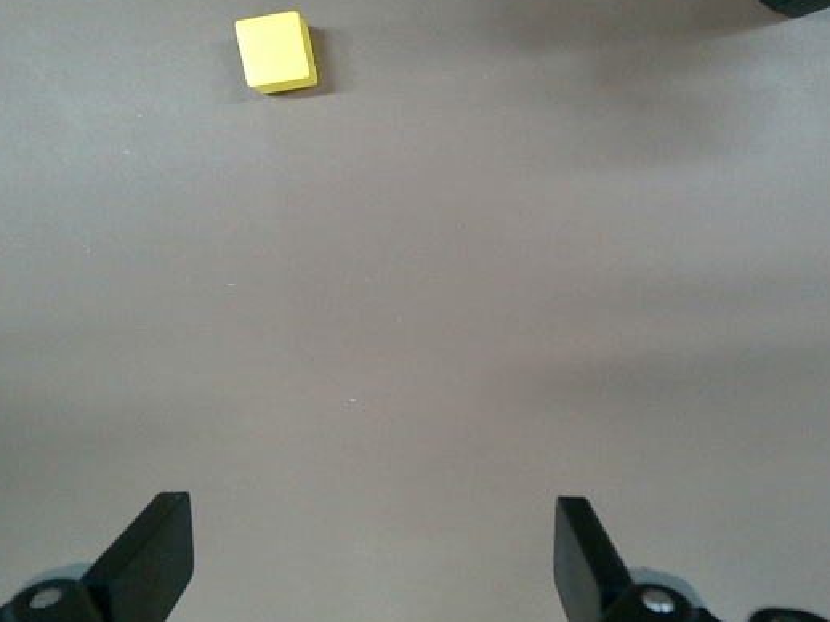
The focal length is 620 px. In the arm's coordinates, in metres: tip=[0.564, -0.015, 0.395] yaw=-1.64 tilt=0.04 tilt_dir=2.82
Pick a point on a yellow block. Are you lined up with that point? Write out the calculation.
Yellow block: pixel (276, 47)
Spot straight below the gripper: (409, 283)
Offset right in the image ≈ -0.095 m
Offset up in the image ≈ 0.190 m
Image right, in the arm's axes = (cos(yaw), sin(yaw)) = (cos(-1.64), sin(-1.64)) = (-0.069, -0.998)
Image up, in the arm's axes = (-sin(yaw), cos(yaw)) = (0.998, -0.069)
Move = offset right × image right + offset up × image up = -0.095 × (-0.069, -0.998) + 0.190 × (0.998, -0.069) = (0.196, 0.082) m
Goal = tip + move = (0.564, -0.015) + (0.196, 0.082) = (0.760, 0.067) m
Distance to move = √(0.196² + 0.082²) = 0.212 m
Lined up (within 0.02 m)? 0.212 ≥ 0.02, so no
